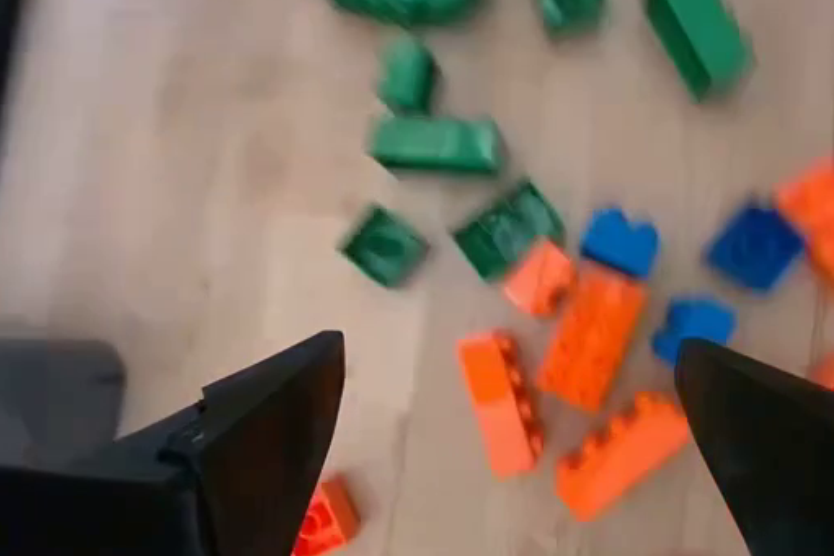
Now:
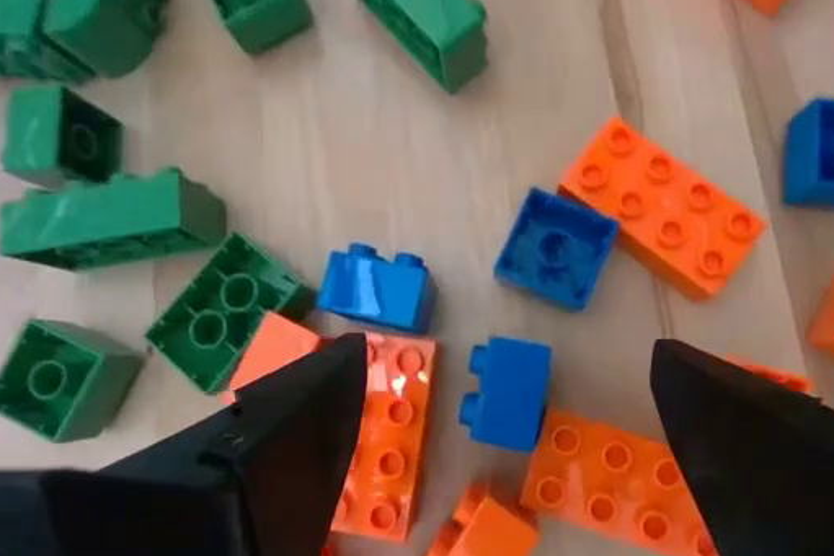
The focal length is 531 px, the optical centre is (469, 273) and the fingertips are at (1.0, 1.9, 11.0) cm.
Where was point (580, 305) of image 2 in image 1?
[763, 291]
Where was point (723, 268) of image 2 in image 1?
out of view
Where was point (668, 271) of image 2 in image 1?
out of view
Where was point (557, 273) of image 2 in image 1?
[752, 263]
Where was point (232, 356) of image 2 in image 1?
[504, 261]
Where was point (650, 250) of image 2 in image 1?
[827, 264]
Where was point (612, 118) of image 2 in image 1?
[827, 162]
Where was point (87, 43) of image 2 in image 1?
[445, 12]
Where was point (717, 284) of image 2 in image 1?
out of view
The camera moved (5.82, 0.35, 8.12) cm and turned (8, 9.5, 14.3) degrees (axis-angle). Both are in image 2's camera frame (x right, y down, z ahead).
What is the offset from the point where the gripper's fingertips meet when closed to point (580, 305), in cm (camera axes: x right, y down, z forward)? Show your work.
In image 1: (763, 291)
Lens distortion: small
Corrected for the turn = (763, 291) rotated by (-8, -9.5, -14.3) degrees = (663, 303)
Shift in x = 663 − 580 = 83 px
Pixels from centre = 663 − 469 = 194 px
Depth = (focal length × move right − pixels from centre × move ahead) / shift = (531 × 5.82 − 194 × 8.12) / 83 = (3090.42 − 1575.28) / 83 = 1515.14 / 83 = 18.3 cm
Right of the camera = (x − centre x) × depth / focal length = (580 − 469) × 18.3 / 531 = 3.8 cm
Down from the camera = (y − centre y) × depth / focal length = (305 − 273) × 18.3 / 531 = 1.1 cm
From the fingertips = (right, down, depth) − fingertips = (3.8, 1.1, 18.3) − (1.0, 1.9, 11.0) = (2.8, -0.8, 7.3) cm
Between the fingers? no
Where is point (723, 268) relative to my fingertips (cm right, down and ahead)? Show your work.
In image 1: out of view, so can't triangulate
Depth by eye ≈ 17.2 cm
Right of the camera = (x − centre x) × depth / focal length = (723 − 469) × 17.2 / 531 = 8.2 cm
Down from the camera = (y − centre y) × depth / focal length = (268 − 273) × 17.2 / 531 = -0.2 cm
From the fingertips = (right, down, depth) − fingertips = (8.2, -0.2, 17.2) − (1.0, 1.9, 11.0) = (7.2, -2.1, 6.2) cm
Between the fingers? no
